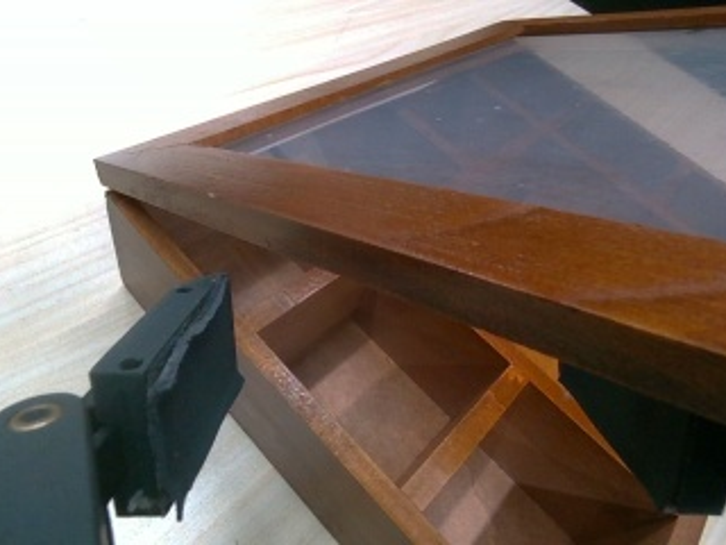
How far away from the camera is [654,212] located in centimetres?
9.6

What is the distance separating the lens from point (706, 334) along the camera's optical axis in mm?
53

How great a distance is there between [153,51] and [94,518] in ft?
0.996

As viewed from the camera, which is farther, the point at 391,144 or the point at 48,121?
the point at 48,121

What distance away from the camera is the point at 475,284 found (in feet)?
0.224

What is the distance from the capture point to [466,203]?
89mm

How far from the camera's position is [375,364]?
19.9cm

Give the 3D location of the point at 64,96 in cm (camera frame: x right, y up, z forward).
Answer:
(-15.4, 9.1, 24.9)

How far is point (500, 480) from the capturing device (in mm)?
178

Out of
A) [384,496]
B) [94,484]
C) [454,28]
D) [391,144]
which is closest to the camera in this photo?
[94,484]

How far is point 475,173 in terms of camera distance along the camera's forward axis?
131 mm

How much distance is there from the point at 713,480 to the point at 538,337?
0.100 ft

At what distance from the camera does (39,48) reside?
264mm

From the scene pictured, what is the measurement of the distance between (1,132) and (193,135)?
4.55 inches

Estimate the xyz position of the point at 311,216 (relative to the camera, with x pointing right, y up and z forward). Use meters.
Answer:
(-0.010, 0.010, 0.092)

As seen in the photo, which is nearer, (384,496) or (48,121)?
(384,496)

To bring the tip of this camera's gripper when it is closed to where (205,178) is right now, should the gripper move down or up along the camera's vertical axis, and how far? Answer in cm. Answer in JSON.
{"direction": "up", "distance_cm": 3.2}

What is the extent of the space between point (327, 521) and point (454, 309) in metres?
0.113

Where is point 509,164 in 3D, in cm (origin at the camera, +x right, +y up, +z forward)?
(4.0, 2.9, 13.5)

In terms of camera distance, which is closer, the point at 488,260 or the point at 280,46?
the point at 488,260

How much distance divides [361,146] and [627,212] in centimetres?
9.5

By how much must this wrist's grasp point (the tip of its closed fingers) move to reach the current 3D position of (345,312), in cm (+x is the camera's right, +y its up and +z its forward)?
(-1.4, -0.9, 8.9)

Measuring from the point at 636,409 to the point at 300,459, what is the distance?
99 mm

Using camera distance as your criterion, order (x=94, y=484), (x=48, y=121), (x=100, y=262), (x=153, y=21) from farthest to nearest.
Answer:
1. (x=153, y=21)
2. (x=48, y=121)
3. (x=100, y=262)
4. (x=94, y=484)

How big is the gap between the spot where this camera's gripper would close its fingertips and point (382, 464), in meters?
0.087

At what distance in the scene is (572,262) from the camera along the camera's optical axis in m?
0.068

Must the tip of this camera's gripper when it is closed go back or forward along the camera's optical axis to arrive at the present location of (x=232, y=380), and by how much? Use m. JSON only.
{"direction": "back", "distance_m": 0.019}
